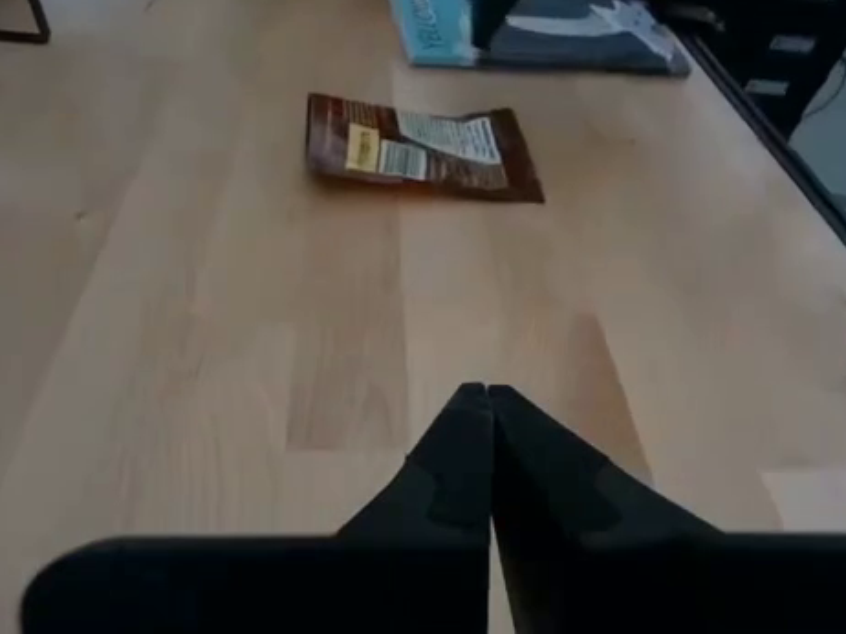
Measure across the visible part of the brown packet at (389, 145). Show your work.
True size ~ 12.5 cm
Edge pixels: (307, 139), (528, 156)
Apparent size = sqrt((528 - 307)**2 + (156 - 139)**2) = 222 px
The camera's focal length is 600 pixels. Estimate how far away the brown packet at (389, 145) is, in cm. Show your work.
Depth = focal length * true size / apparent size = 600 * 12.5 / 222 = 33.8 cm
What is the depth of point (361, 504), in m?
0.192
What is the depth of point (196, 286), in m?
0.245
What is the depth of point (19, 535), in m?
0.172
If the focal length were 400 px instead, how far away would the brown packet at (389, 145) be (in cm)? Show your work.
Depth = focal length * true size / apparent size = 400 * 12.5 / 222 = 22.5 cm
